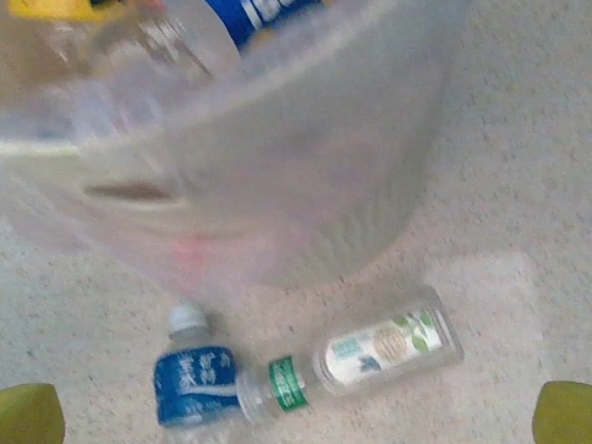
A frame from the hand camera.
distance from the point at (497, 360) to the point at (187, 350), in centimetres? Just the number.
23.4
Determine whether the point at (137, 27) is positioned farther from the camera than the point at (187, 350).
no
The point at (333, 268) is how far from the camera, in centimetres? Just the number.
35.2
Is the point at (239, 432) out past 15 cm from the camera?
yes
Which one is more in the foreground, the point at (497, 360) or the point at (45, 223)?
point at (45, 223)
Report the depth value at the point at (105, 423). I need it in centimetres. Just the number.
40.8
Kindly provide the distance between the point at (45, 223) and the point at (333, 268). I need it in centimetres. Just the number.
21.4
